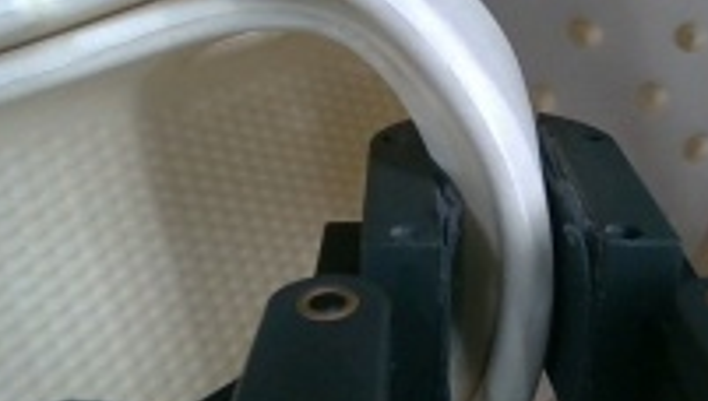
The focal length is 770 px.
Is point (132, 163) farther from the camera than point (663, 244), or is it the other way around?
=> Point (132, 163)
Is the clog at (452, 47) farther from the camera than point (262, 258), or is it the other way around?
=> Point (262, 258)
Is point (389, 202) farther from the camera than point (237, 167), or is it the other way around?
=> Point (237, 167)
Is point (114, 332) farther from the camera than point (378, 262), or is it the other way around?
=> Point (114, 332)
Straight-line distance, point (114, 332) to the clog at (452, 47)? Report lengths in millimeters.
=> 91 mm
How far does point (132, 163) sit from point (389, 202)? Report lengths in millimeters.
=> 74 mm
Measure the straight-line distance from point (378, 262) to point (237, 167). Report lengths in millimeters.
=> 80 mm
